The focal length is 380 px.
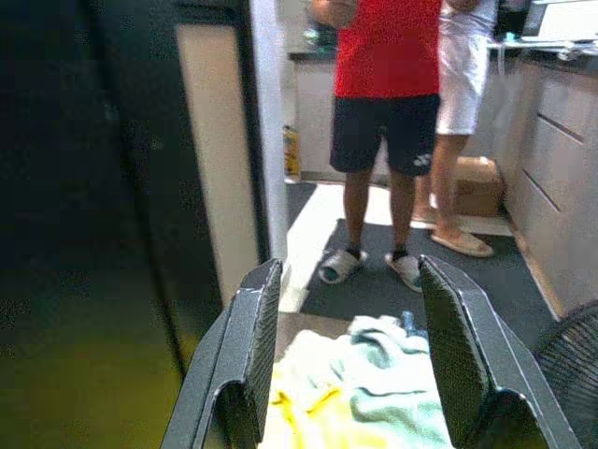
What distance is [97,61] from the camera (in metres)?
0.259

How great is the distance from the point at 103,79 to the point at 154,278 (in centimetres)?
16.7

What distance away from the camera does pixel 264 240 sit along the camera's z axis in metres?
1.225

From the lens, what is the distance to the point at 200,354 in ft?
0.246

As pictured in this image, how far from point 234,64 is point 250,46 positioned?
0.240 feet

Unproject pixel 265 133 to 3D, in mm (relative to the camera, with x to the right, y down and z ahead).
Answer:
(-108, -274, 1132)

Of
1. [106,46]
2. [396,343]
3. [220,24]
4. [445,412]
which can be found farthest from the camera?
[220,24]

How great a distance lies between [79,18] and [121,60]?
0.137ft

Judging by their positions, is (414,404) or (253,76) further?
(253,76)

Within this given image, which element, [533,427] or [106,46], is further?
[106,46]

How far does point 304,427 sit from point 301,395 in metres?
0.038

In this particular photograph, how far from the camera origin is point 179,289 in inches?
14.98

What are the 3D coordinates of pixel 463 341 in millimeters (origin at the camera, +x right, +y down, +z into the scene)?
(33, 24, 77)

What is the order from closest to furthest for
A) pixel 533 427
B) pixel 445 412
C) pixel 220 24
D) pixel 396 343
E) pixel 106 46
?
pixel 533 427
pixel 445 412
pixel 106 46
pixel 396 343
pixel 220 24

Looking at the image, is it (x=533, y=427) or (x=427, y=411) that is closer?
(x=533, y=427)

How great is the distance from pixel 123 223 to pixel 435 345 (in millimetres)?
268

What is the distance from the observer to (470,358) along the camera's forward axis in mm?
73

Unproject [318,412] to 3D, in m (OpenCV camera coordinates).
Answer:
(0.014, 0.165, 0.336)

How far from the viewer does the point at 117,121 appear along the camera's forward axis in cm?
28.2

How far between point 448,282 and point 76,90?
0.257 metres

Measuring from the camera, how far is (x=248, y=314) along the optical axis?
0.267ft

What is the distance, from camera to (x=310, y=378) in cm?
38.4

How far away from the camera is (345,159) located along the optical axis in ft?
4.391
